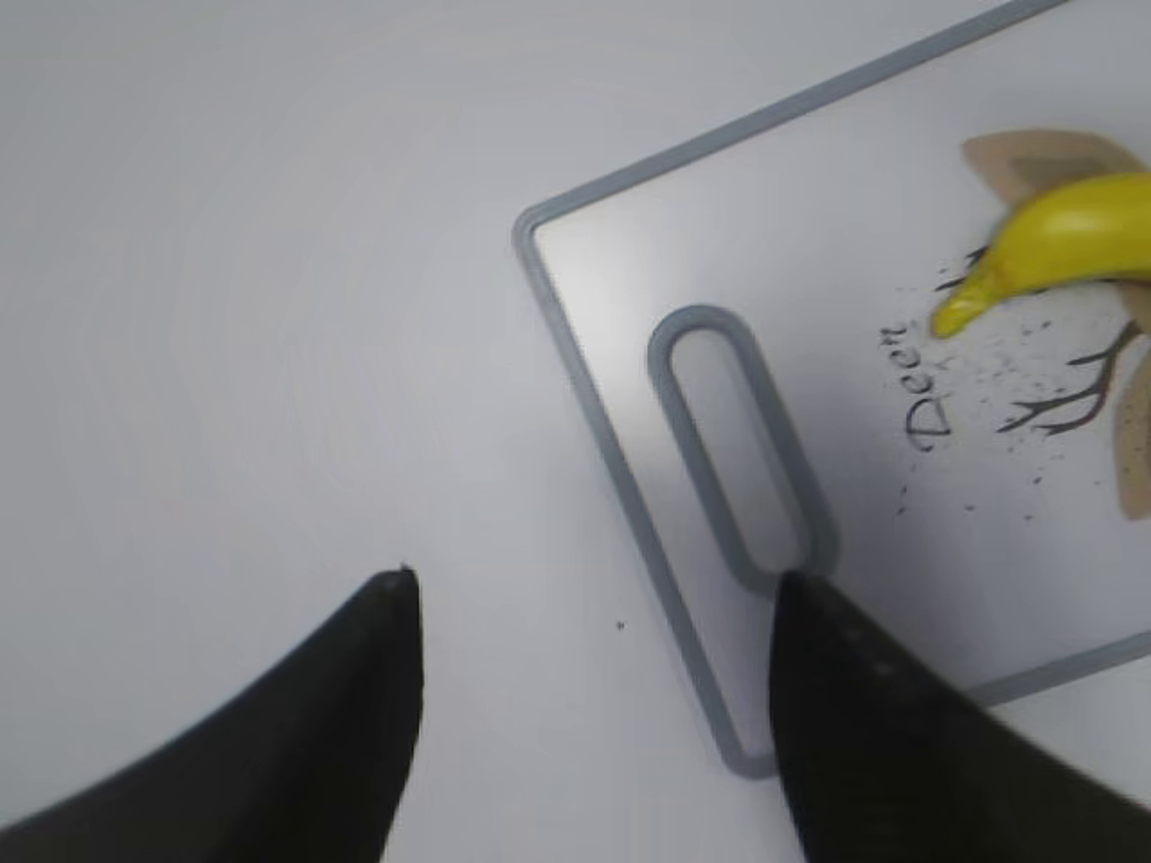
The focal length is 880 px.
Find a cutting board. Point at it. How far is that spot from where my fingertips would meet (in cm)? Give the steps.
Where the fingertips would meet: pixel (596, 643), depth ~ 12.0 cm
Cutting board: pixel (738, 286), depth ~ 31.4 cm
Forward = object depth - fingertip depth = 31.4 - 12.0 = 19.4 cm
Right of the fingertips ~ 5.4 cm
Down from the fingertips ~ -7.4 cm
Total distance = sqrt(forward**2 + right**2 + down**2) = sqrt(19.4**2 + 5.4**2 + (-7.4)**2) = 21.5 cm
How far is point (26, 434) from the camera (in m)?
0.35
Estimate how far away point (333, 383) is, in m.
0.34
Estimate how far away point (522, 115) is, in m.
0.32
